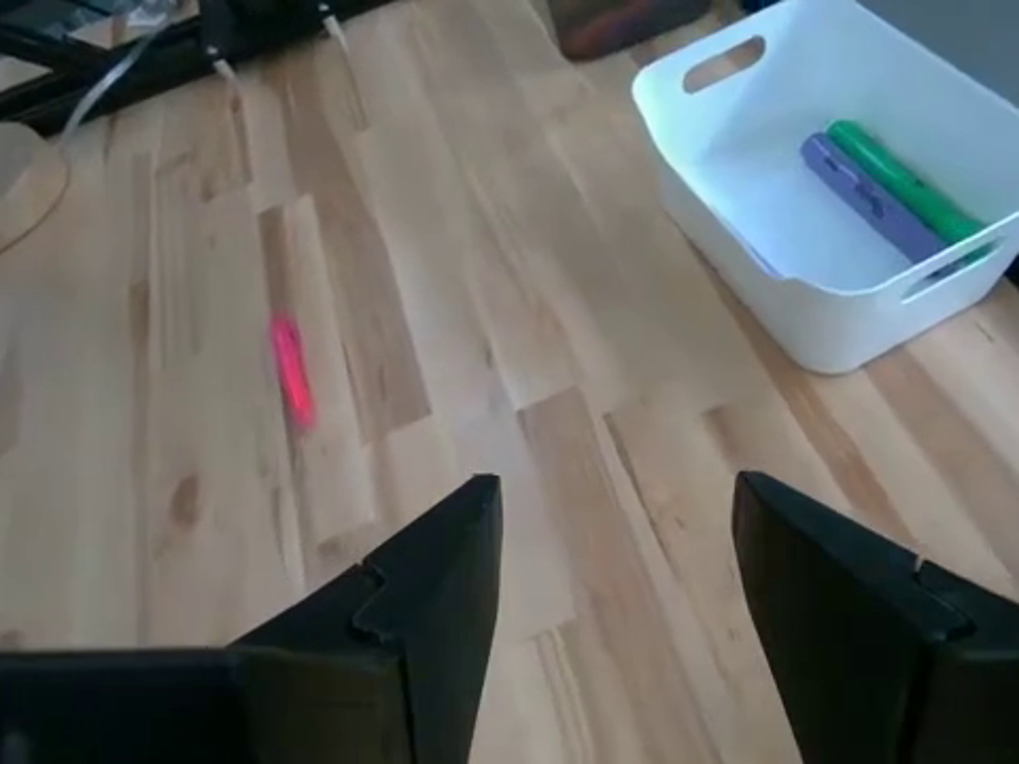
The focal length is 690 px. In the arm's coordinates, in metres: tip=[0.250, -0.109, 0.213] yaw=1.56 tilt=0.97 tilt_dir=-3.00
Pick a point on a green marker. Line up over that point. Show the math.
Green marker: at (905, 187)
Spot straight below the gripper: (701, 713)
Error right in the image ≈ 0.142 m
Error up in the image ≈ 0.258 m
Image right, in the arm's axes = (cos(yaw), sin(yaw)) = (cos(1.56), sin(1.56)) = (0.011, 1.000)
Image up, in the arm's axes = (-sin(yaw), cos(yaw)) = (-1.000, 0.011)
Move = error right × image right + error up × image up = 0.142 × (0.011, 1.000) + 0.258 × (-1.000, 0.011) = (-0.256, 0.145) m
Target = tip + move = (0.250, -0.109) + (-0.256, 0.145) = (-0.006, 0.036) m
Length of the move = √((-0.256)² + 0.145²) = 0.294 m
Already lined up (within 0.02 m)? 0.294 ≥ 0.02, so no
